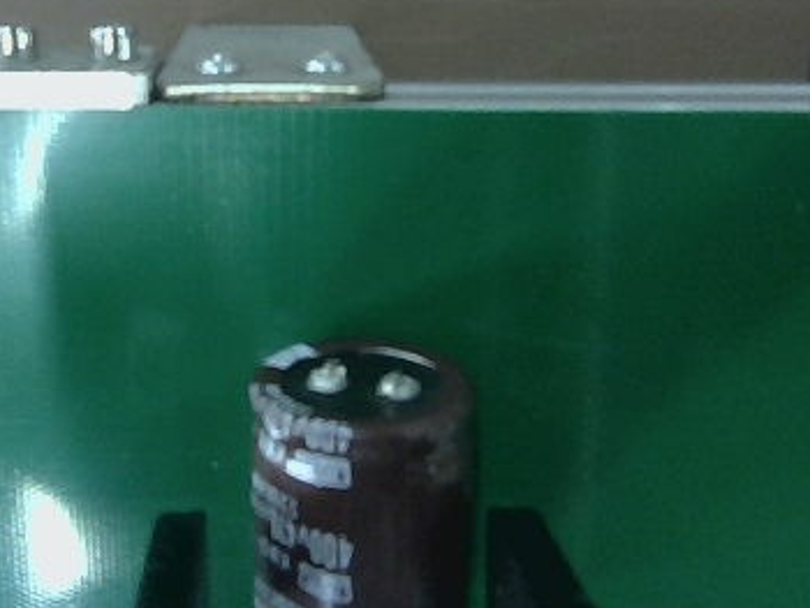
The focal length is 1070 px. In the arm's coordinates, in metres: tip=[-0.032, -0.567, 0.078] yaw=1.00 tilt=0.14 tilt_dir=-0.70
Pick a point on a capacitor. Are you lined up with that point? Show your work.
Capacitor: at (364, 456)
Going straight down, the gripper lands at: (343, 574)
Gap right in the image ≈ 0.001 m
Gap up in the image ≈ 0.029 m
Image right, in the arm's axes = (cos(yaw), sin(yaw)) = (cos(1.00), sin(1.00)) = (0.540, 0.841)
Image up, in the arm's axes = (-sin(yaw), cos(yaw)) = (-0.841, 0.540)
Move = gap right * image right + gap up * image up = 0.001 * (0.540, 0.841) + 0.029 * (-0.841, 0.540) = (-0.024, 0.017) m
Goal = tip + move = (-0.032, -0.567) + (-0.024, 0.017) = (-0.056, -0.550) m
Length of the move = sqrt((-0.024)^2 + 0.017^2) = 0.029 m
Lined up (within 0.02 m)? 0.029 >= 0.02, so no
